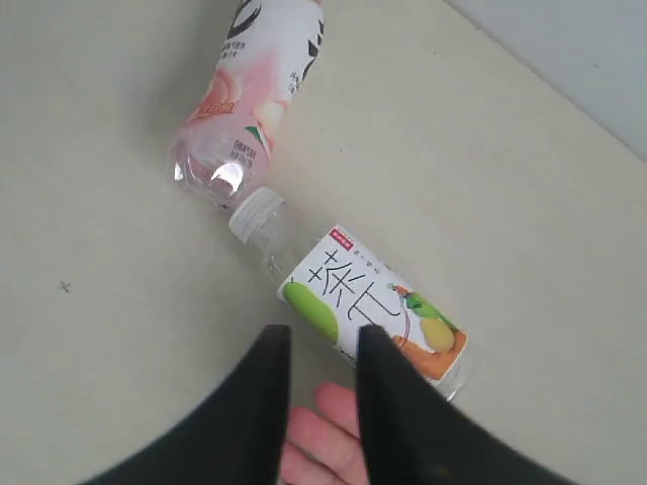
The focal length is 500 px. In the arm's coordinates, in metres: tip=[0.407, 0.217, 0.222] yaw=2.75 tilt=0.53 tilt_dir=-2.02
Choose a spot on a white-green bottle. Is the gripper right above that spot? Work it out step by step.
White-green bottle: pixel (375, 307)
Spot straight below the gripper: (302, 325)
Error right in the picture ~ 0.043 m
Error up in the picture ~ 0.013 m
Picture right, in the arm's axes = (cos(yaw), sin(yaw)) = (cos(2.75), sin(2.75)) = (-0.924, 0.382)
Picture up, in the arm's axes = (-sin(yaw), cos(yaw)) = (-0.382, -0.924)
Move = error right * picture right + error up * picture up = 0.043 * (-0.924, 0.382) + 0.013 * (-0.382, -0.924) = (-0.045, 0.004) m
New position = tip + move = (0.407, 0.217) + (-0.045, 0.004) = (0.362, 0.221) m
Length of the move = sqrt((-0.045)**2 + 0.004**2) = 0.045 m
Lined up (within 0.02 m)? 0.045 >= 0.02, so no
